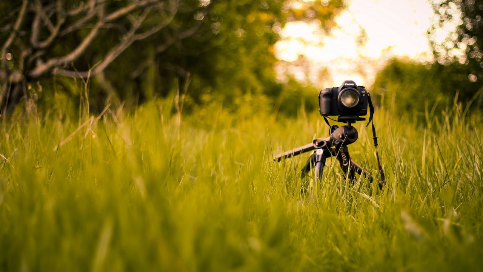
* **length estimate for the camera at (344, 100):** 150 mm
